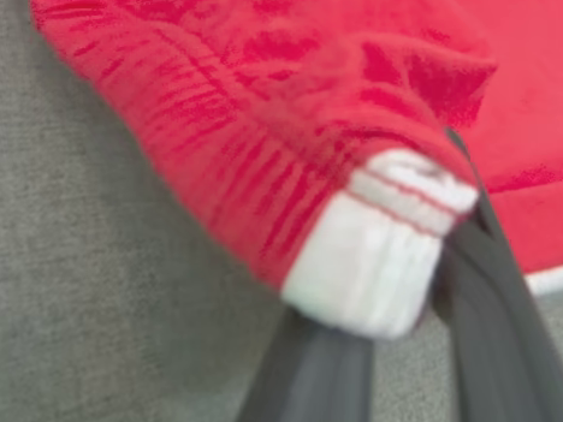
Query: I wonder if the spot at pixel (112, 344) is further away from the camera than the spot at pixel (391, 408).
A: Yes B: No
Result: B
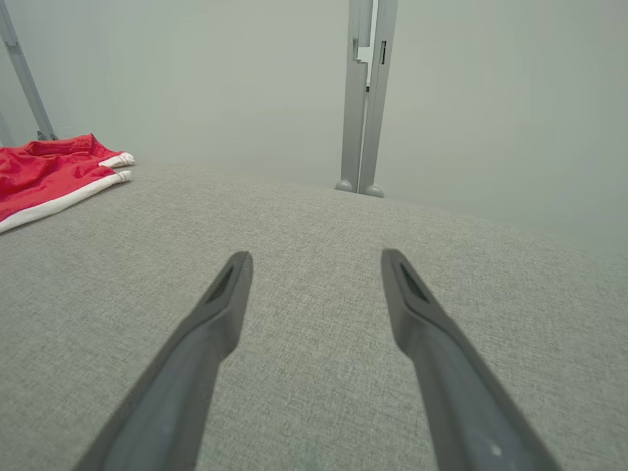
Query: I wonder if the spot at pixel (83, 81) is further away from the camera than the spot at pixel (333, 317).
A: Yes B: No
Result: A
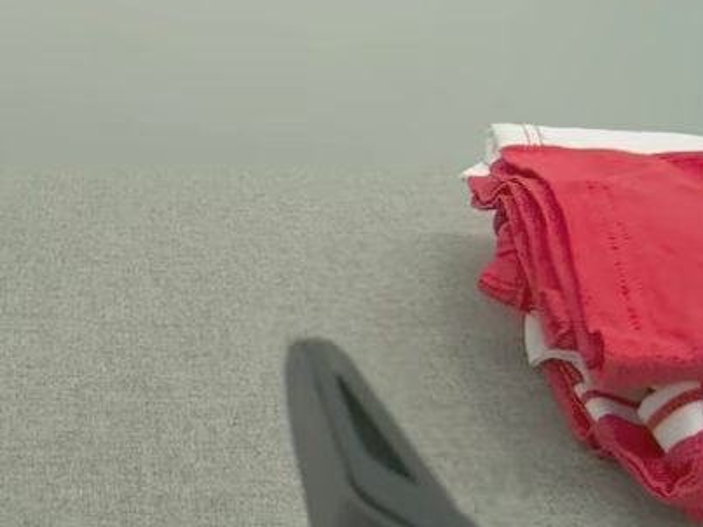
Query: I wonder if the spot at pixel (604, 46) is further away from the camera than the spot at pixel (273, 185).
A: Yes B: No
Result: A
